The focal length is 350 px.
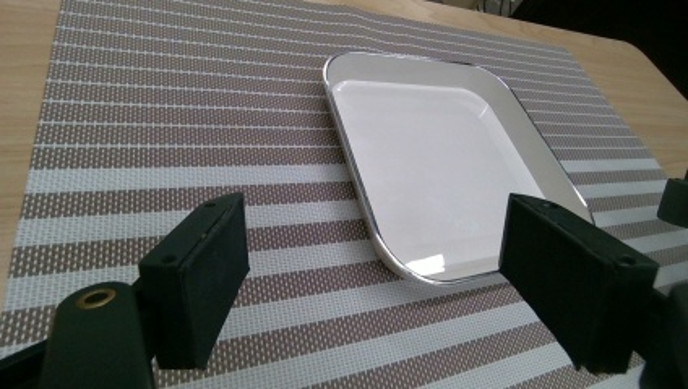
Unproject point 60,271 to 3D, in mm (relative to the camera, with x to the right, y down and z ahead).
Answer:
(-102, 28, 126)

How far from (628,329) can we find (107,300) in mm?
95

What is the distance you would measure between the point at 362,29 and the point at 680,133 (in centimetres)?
36.3

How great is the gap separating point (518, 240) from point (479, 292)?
0.102 m

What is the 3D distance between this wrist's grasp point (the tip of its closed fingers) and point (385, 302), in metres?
0.065

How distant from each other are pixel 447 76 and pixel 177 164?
195 mm

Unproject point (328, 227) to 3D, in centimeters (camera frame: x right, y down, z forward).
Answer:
(-0.7, 1.6, 17.1)

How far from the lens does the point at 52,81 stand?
0.530 feet

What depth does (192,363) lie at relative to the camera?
6.8 centimetres

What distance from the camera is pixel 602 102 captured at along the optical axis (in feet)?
1.137

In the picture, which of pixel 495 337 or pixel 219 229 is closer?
pixel 219 229

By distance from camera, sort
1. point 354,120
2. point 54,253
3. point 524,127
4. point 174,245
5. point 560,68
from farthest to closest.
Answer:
point 560,68 > point 524,127 > point 354,120 > point 54,253 > point 174,245

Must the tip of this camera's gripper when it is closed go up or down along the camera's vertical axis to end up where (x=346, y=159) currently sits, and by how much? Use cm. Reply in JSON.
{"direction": "up", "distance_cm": 2.5}

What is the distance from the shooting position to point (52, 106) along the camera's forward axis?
0.156 m

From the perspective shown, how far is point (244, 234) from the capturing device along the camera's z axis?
9.3cm

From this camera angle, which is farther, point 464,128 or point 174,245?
point 464,128

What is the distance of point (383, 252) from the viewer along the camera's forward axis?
0.157m

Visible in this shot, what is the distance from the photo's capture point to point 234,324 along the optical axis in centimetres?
13.6

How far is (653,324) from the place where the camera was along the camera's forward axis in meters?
0.063

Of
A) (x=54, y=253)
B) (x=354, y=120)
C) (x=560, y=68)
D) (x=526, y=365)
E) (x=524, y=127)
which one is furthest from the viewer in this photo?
(x=560, y=68)

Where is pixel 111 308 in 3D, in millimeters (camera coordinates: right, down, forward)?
(-39, 20, 59)

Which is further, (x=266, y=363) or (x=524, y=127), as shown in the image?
(x=524, y=127)

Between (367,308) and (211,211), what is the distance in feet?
0.316

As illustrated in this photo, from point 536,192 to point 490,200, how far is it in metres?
0.042

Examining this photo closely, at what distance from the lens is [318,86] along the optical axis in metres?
0.220

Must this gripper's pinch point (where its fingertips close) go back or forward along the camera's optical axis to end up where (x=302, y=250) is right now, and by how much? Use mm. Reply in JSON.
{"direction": "forward", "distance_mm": 48}

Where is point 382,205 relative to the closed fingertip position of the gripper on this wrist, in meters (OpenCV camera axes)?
(0.011, -0.001, 0.076)
